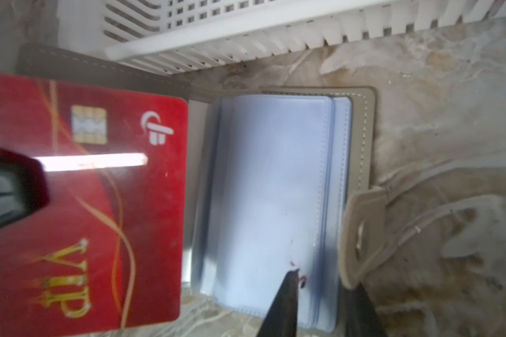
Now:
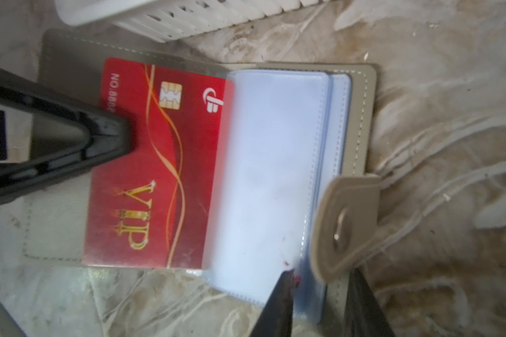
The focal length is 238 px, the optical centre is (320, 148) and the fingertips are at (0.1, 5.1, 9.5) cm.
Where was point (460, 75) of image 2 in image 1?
[429, 120]
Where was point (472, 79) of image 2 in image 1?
[439, 125]
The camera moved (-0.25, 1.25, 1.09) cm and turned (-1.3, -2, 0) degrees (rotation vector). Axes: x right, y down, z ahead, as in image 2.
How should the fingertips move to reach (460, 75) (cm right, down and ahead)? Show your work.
Same point in image 1: (429, 120)
Lens distortion: small
Corrected for the turn = (429, 120) rotated by (1.3, 2, 0) degrees = (440, 114)
Shift in y = 114 - 75 = 39 px
Pixels from centre = 114 - 148 = -34 px
Depth = (focal length * move down - pixels from centre * move ahead) / shift = (238 * 1.25 - (-34) * 1.09) / 39 = (297.5 - (-37.06)) / 39 = 334.56 / 39 = 8.6 cm
Right of the camera = (x - centre x) * depth / focal length = (460 - 320) * 8.6 / 238 = 5.1 cm
Down from the camera = (y - centre y) * depth / focal length = (75 - 148) * 8.6 / 238 = -2.6 cm
Offset = (right, down, depth) - fingertips = (5.1, -2.6, 8.6) - (0.1, 5.1, 9.5) = (5.0, -7.7, -0.9) cm
Between the fingers? no
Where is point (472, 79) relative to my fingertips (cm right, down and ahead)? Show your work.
Same point in image 1: (439, 125)
Lens distortion: small
Corrected for the turn = (439, 125) rotated by (1.3, 2, 0) degrees = (450, 119)
Shift in y = 119 - 79 = 40 px
Pixels from centre = 119 - 148 = -29 px
Depth = (focal length * move down - pixels from centre * move ahead) / shift = (238 * 1.25 - (-29) * 1.09) / 40 = (297.5 - (-31.61)) / 40 = 329.11 / 40 = 8.2 cm
Right of the camera ≈ 5.2 cm
Down from the camera ≈ -2.2 cm
Offset = (right, down, depth) - fingertips = (5.2, -2.2, 8.2) - (0.1, 5.1, 9.5) = (5.1, -7.3, -1.3) cm
Between the fingers? no
